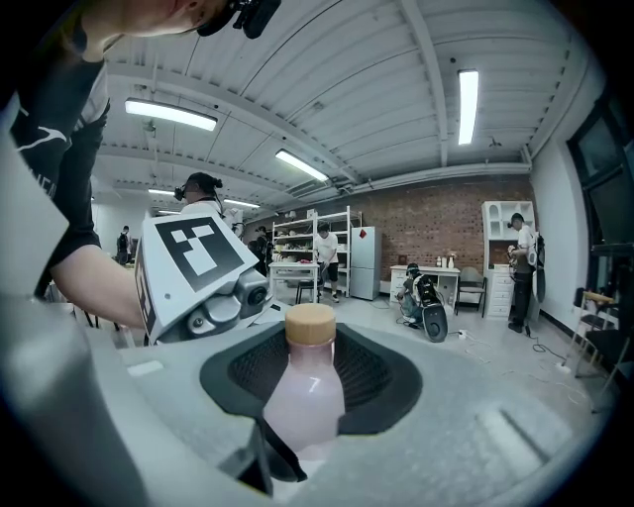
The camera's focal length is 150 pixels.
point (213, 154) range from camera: 7.6ft
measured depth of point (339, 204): 13.2ft
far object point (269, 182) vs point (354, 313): point (269, 182)
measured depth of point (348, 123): 5.8ft
